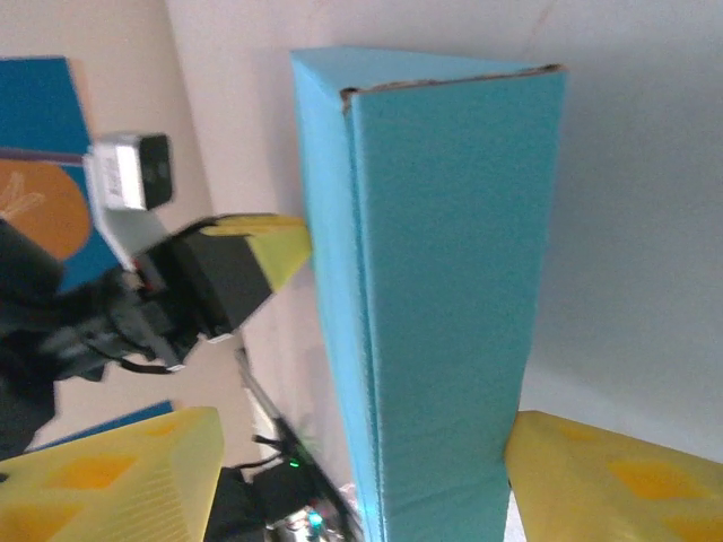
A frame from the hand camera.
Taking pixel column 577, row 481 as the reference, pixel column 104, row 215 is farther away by 7.1 in.
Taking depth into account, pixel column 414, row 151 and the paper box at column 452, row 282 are 0.9 in apart.
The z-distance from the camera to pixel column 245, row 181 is 18.1 in.
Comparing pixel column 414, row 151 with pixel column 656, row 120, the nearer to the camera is pixel column 414, row 151.
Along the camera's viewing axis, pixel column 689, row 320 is 4.6 in out.
